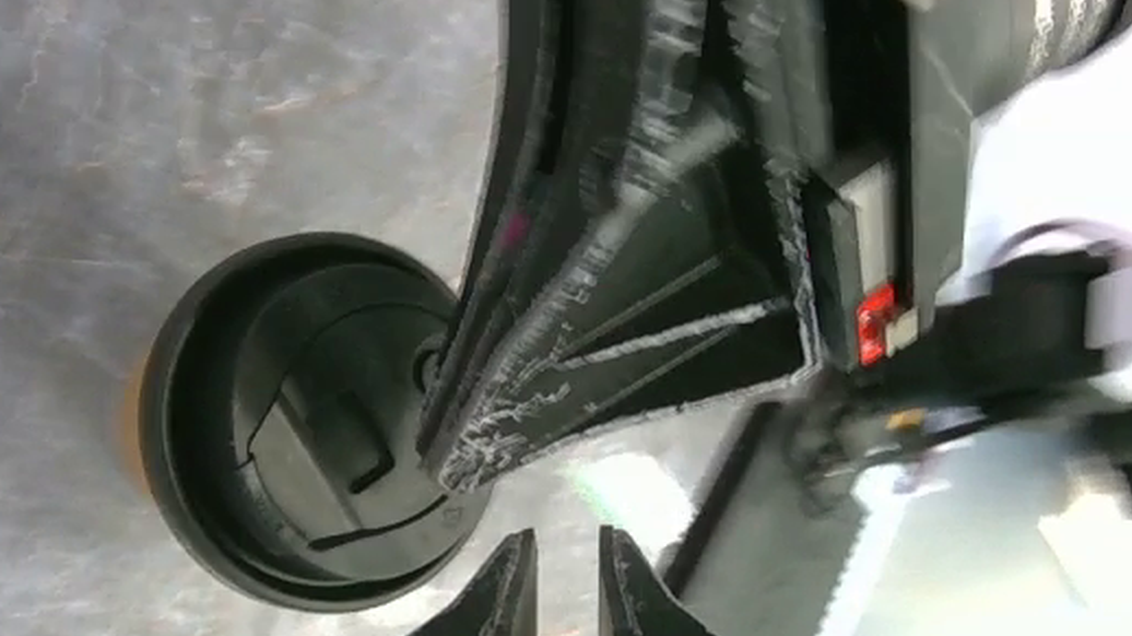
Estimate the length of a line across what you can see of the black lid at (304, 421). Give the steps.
Physical span: about 8.3 cm
Opposite edges: (275, 242), (336, 608)
Apparent span = sqrt((336 - 275)^2 + (608 - 242)^2) = 371 px
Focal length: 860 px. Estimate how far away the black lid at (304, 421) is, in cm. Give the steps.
Distance = focal length * physical span / apparent span = 860 * 8.3 / 371 = 19.2 cm
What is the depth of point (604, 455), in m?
0.386
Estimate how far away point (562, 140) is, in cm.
13.9
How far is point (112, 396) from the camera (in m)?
0.250
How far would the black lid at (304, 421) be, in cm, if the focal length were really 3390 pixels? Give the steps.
Distance = focal length * physical span / apparent span = 3390 * 8.3 / 371 = 75.8 cm
